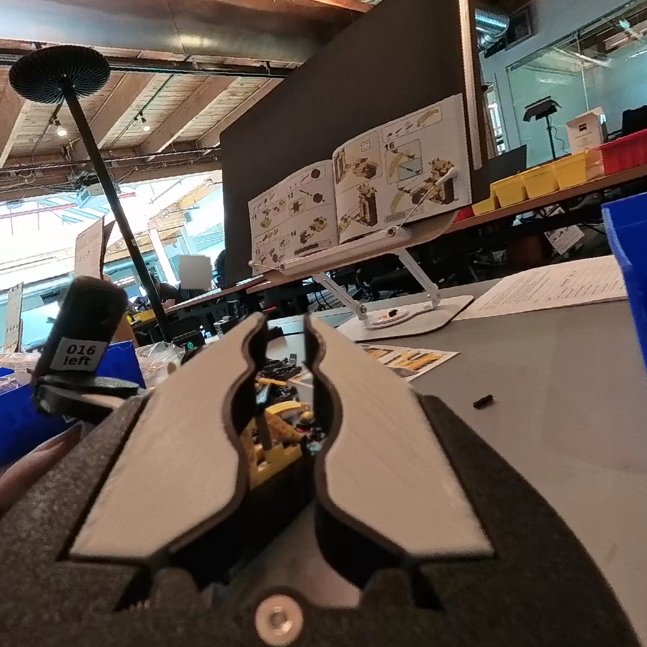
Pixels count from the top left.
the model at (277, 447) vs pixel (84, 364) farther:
pixel (84, 364)
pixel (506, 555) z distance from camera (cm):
6.4
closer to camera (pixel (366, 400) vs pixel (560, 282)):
pixel (366, 400)
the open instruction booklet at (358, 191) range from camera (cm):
56.0
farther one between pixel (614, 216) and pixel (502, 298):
pixel (502, 298)
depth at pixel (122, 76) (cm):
497.8
